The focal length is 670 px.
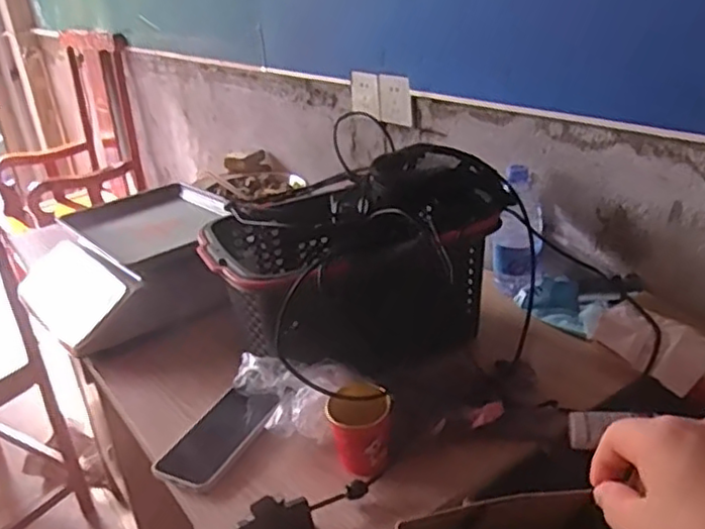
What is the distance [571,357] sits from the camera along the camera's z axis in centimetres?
89.7

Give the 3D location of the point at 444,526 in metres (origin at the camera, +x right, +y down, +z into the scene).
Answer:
(0.049, 0.138, 0.353)

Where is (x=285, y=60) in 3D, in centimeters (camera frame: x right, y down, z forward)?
(-14.9, -45.4, 149.0)

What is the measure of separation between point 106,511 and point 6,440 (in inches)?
15.02

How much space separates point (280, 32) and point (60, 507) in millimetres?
1303

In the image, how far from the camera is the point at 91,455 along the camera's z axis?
1.863 metres

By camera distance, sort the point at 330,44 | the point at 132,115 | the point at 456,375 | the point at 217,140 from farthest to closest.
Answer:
the point at 132,115 → the point at 217,140 → the point at 330,44 → the point at 456,375

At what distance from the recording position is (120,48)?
2.285 metres

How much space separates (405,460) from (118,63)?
2.085 m

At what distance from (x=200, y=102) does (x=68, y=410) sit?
0.948 metres

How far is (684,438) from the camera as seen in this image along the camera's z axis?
280 mm

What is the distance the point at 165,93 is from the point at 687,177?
1.759 meters

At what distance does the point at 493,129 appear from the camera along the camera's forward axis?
104.1 cm

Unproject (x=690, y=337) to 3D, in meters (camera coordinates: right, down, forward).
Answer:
(0.399, 0.086, 0.791)

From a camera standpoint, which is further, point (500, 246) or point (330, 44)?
point (330, 44)

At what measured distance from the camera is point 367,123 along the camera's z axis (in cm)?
134.2

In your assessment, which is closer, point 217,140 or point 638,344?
point 638,344

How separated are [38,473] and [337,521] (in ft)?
5.099

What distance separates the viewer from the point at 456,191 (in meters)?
0.940

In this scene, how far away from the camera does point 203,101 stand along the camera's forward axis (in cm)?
194.8

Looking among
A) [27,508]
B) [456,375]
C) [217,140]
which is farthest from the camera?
[217,140]

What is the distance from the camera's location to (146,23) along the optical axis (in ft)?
6.967
